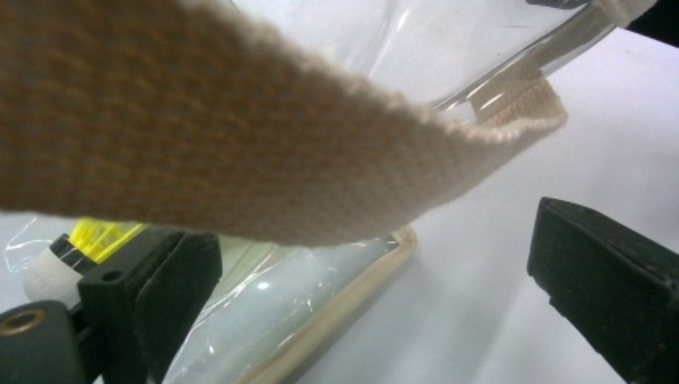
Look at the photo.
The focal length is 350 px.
The depth of the spot at pixel (478, 111) is 5 inches.
In the real scene, the spot at pixel (184, 308) and the spot at pixel (585, 248) are separated by 3 inches, point to point.
Seen from the camera, the spot at pixel (585, 248) lies at a depth of 3 inches.
In this image, the depth of the spot at pixel (506, 103) is roughly 5 inches.
